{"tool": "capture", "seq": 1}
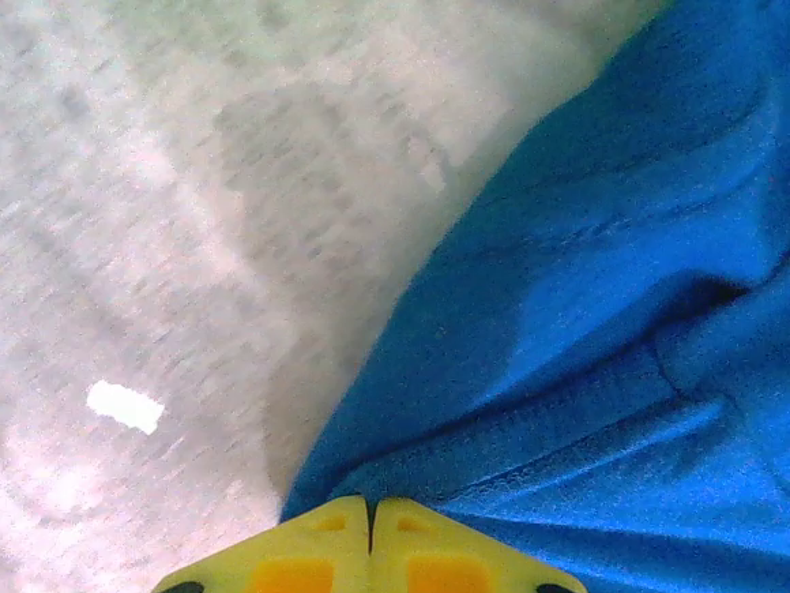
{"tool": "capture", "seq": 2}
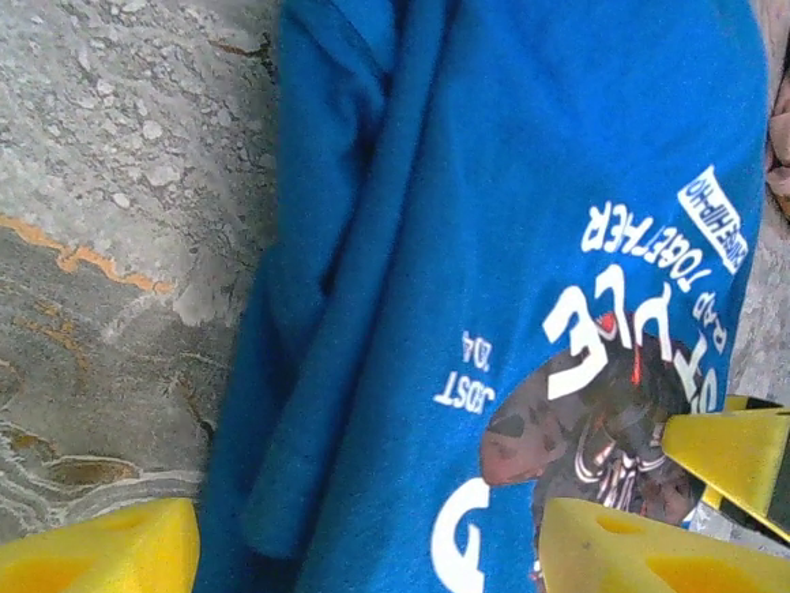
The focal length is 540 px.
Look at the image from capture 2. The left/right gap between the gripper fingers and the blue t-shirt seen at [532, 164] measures 3.9 cm right.
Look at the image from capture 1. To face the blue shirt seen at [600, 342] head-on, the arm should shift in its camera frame up.
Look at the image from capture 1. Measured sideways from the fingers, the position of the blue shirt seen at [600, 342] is 3.8 cm right.
